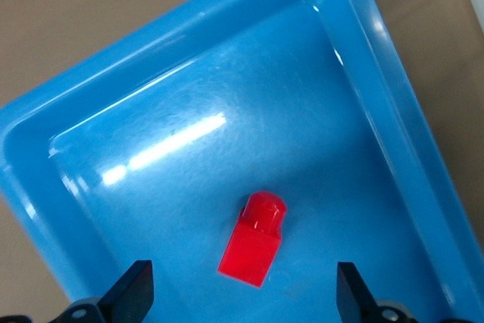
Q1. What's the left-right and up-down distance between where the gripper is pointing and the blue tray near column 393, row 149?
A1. Right by 9.9 cm and up by 6.5 cm.

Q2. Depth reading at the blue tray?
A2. 21.8 cm.

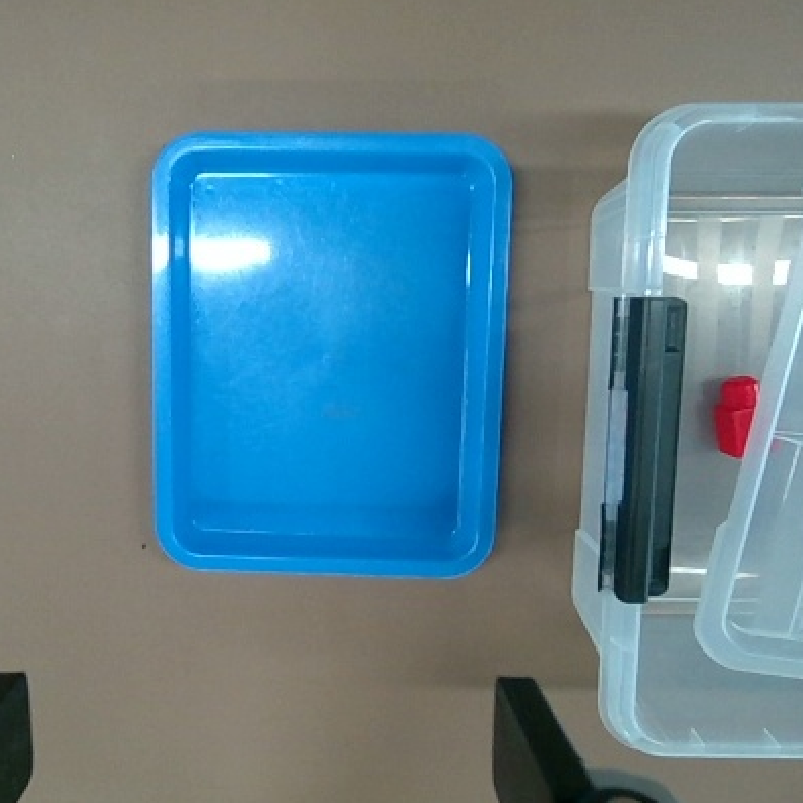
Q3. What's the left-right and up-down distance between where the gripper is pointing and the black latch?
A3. Right by 20.1 cm and up by 2.4 cm.

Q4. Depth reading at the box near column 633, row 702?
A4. 48.5 cm.

